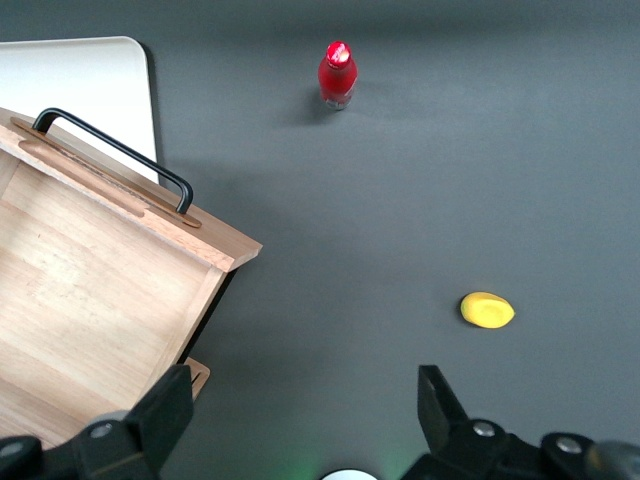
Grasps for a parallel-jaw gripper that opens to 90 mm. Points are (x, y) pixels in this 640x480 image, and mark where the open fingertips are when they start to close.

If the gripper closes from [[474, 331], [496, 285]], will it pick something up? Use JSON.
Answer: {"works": true}

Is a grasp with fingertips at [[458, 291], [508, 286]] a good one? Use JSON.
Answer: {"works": false, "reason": "slips"}

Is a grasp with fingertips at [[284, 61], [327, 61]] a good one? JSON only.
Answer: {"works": false, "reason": "finger_hits_object"}

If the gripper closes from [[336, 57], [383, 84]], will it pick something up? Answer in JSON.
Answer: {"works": false, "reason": "finger_hits_object"}

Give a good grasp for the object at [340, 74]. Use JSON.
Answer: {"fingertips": [[312, 54], [360, 78]]}

